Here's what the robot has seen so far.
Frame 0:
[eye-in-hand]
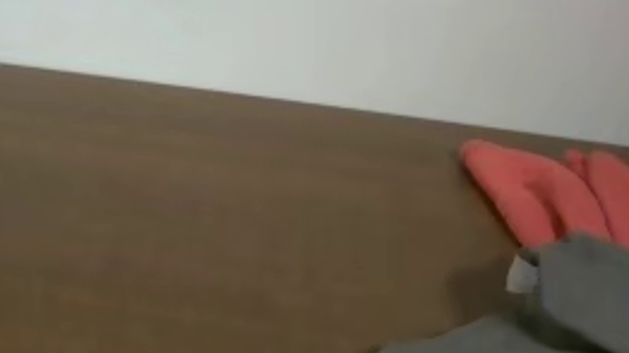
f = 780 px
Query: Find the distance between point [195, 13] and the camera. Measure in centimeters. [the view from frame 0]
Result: It's roughly 59.9 centimeters from the lens.
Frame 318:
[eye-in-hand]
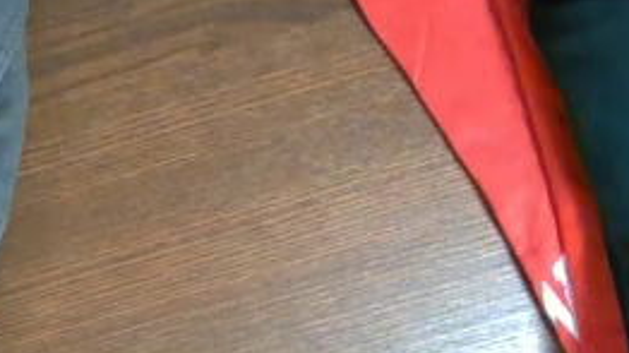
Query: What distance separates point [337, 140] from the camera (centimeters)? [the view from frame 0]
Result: Its depth is about 58.1 centimeters.
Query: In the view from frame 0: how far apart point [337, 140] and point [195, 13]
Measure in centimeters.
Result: Roughly 14.9 centimeters in a straight line.
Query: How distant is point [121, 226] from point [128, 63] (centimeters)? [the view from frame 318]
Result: About 6.8 centimeters apart.
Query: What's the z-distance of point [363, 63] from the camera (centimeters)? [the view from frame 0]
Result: 62.0 centimeters.
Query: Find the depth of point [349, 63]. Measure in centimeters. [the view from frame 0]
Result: Maybe 62.0 centimeters.
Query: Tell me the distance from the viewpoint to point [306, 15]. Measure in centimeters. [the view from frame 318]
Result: Around 33.0 centimeters.
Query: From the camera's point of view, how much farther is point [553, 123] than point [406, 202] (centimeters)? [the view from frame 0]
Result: Just about 12.8 centimeters.
